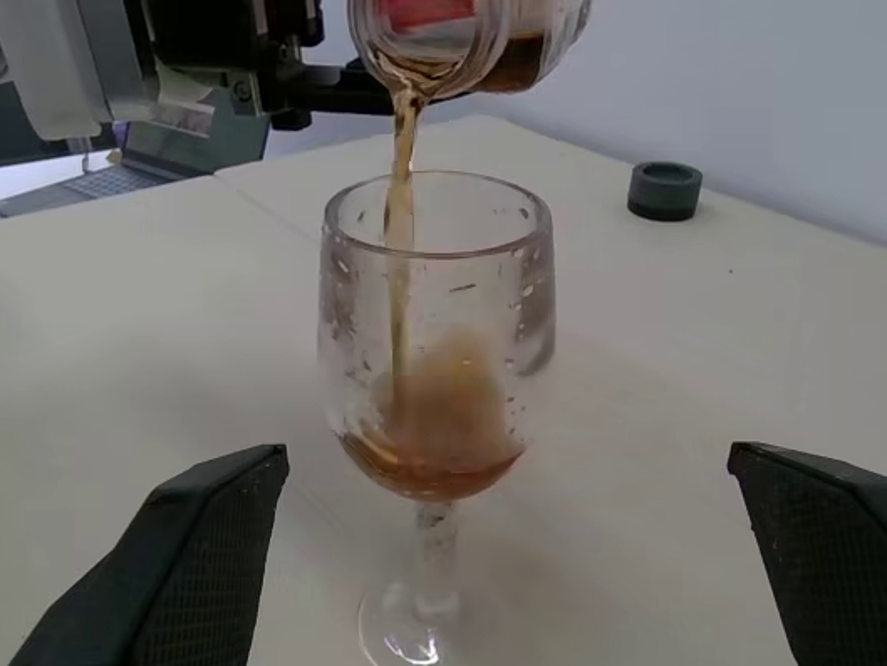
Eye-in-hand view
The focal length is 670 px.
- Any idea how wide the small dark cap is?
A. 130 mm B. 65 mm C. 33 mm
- B. 65 mm
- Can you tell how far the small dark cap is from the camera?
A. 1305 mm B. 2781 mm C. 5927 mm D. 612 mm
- D. 612 mm
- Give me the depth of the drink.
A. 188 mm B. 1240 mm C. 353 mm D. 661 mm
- A. 188 mm
